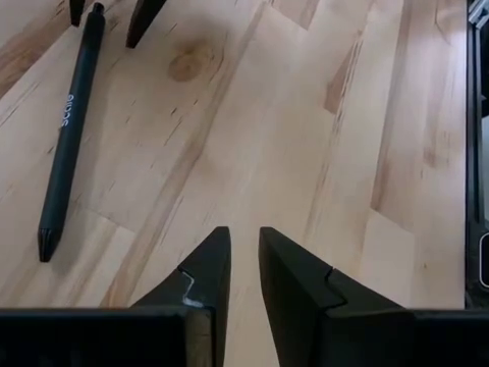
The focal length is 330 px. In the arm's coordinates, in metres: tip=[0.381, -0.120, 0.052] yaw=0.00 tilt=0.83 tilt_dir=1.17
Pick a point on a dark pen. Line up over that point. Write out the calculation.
Dark pen: pixel (60, 181)
Going straight down, the gripper lands at: (189, 271)
Offset right in the picture ≈ -0.066 m
Offset up in the picture ≈ 0.035 m
Picture right, in the arm's axes = (cos(yaw), sin(yaw)) = (cos(0.00), sin(0.00)) = (1.000, 0.000)
Picture up, in the arm's axes = (-sin(yaw), cos(yaw)) = (0.000, 1.000)
Move = offset right · picture right + offset up · picture up = -0.066 · (1.000, 0.000) + 0.035 · (0.000, 1.000) = (-0.066, 0.035) m
Target = tip + move = (0.381, -0.120) + (-0.066, 0.035) = (0.315, -0.085) m
Length of the move = √((-0.066)² + 0.035²) = 0.075 m
Lined up before the move (within 0.02 m)? 0.075 ≥ 0.02, so no
